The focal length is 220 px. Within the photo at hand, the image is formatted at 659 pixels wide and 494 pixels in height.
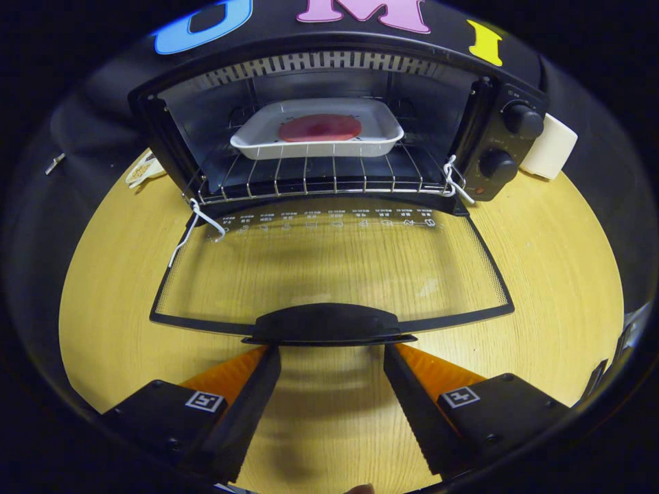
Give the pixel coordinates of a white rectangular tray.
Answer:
[382, 137]

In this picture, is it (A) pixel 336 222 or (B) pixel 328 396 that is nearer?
(B) pixel 328 396

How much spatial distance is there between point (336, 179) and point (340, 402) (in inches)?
8.19

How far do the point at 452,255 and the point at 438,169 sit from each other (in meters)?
0.10

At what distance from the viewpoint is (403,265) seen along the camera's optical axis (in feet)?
0.64

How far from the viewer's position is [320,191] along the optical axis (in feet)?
0.62

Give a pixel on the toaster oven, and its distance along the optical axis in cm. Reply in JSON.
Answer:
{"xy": [327, 130], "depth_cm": 18.6}

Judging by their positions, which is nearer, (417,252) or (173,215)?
(417,252)

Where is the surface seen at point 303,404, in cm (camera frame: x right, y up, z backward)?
(-2.0, -13.6, -12.9)

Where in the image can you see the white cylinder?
(550,145)

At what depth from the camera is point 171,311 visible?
172 millimetres

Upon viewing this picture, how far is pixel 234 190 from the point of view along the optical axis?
0.19 metres

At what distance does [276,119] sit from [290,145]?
9.6cm

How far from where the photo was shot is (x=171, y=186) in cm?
29.5

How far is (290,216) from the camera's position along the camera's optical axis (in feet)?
0.76

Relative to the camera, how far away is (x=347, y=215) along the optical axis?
0.748 ft

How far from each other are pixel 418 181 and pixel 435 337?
0.16 metres

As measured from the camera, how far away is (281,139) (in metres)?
0.18

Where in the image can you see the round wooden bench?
(561, 261)

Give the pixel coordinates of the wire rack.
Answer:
(314, 180)

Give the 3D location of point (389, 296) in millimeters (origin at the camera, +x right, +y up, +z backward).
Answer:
(50, -46, -178)

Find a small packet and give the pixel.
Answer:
[141,171]

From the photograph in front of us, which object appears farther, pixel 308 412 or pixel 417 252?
pixel 417 252
